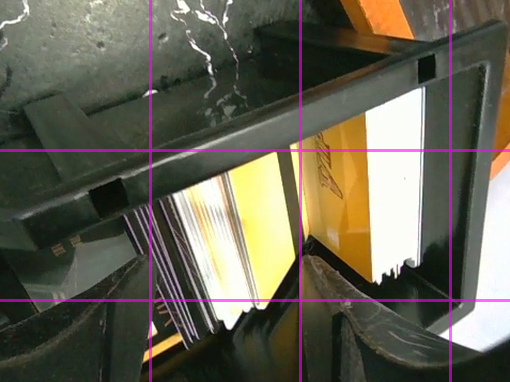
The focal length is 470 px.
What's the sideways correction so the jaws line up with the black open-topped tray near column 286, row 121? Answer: right: 1.7 cm
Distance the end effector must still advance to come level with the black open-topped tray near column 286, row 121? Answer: about 0.8 cm
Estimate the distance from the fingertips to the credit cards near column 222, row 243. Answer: about 2.7 cm
